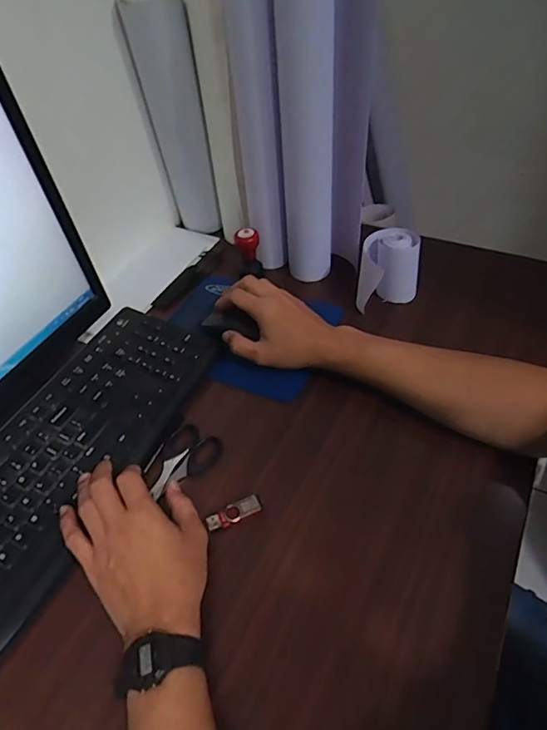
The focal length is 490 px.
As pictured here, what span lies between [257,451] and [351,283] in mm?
340

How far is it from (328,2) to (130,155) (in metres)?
0.398

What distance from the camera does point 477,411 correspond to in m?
0.477

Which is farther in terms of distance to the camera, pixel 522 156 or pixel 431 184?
pixel 431 184

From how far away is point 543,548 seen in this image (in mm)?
1126

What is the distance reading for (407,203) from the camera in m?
1.126

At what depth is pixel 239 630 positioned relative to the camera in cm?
38.9

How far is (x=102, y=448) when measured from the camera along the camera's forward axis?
0.507 meters

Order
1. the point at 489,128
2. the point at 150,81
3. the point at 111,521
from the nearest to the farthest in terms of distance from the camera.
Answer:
the point at 111,521
the point at 150,81
the point at 489,128

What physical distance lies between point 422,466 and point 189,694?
281 millimetres

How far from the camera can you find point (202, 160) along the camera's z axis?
73.5cm

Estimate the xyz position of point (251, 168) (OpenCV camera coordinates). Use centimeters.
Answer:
(-3.0, -26.5, 66.1)

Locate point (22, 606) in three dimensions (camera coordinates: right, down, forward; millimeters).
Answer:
(-213, 205, 415)

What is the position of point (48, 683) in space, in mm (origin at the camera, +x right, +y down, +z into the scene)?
(-173, 244, 376)

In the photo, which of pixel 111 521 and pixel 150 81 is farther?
pixel 150 81

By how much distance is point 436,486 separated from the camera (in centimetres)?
46.8

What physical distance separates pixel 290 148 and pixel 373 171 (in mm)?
432

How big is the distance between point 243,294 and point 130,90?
0.352 metres

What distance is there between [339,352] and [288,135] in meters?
0.277

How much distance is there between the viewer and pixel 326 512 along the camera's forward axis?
0.466m

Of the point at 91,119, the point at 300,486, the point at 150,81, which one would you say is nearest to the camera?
the point at 300,486

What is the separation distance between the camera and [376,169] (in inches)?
38.53

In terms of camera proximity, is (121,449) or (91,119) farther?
(91,119)
